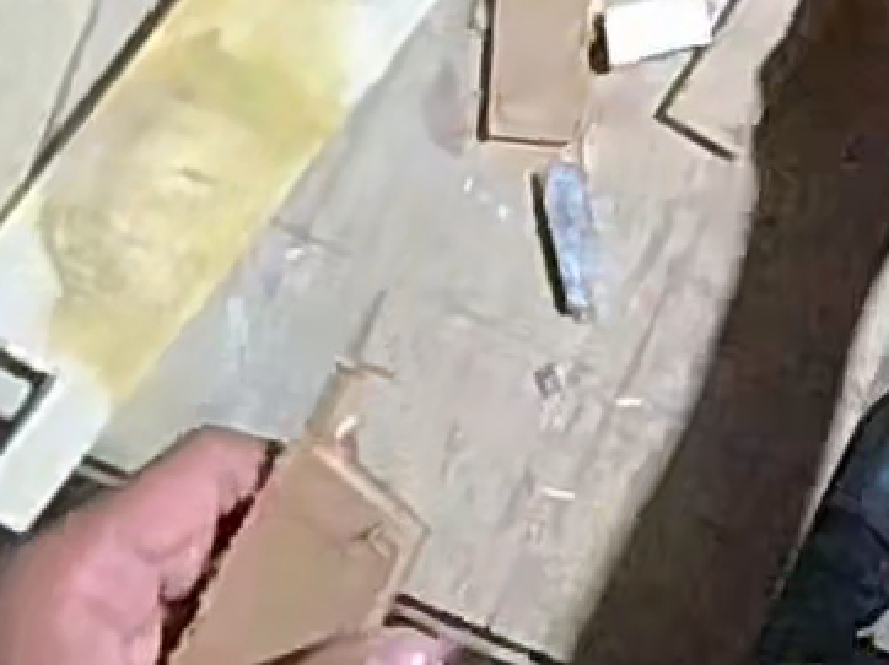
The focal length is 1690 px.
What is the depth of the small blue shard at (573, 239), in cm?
69.9
